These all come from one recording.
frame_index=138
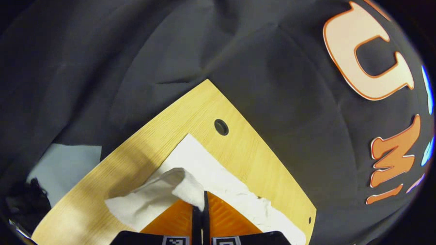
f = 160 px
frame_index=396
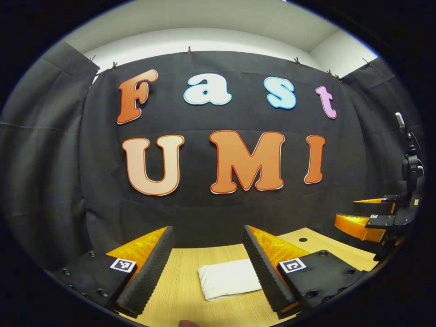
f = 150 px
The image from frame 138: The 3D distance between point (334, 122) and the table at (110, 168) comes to 59.1 centimeters.
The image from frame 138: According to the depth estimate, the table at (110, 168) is 19.2 centimeters from the camera.
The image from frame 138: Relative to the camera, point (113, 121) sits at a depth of 49.4 centimeters.
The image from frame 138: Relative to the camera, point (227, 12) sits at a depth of 29.1 centimeters.
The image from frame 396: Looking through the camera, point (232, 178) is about 61.7 centimeters away.
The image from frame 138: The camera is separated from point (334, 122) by 39.8 centimeters.
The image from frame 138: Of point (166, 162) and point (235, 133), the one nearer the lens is point (166, 162).
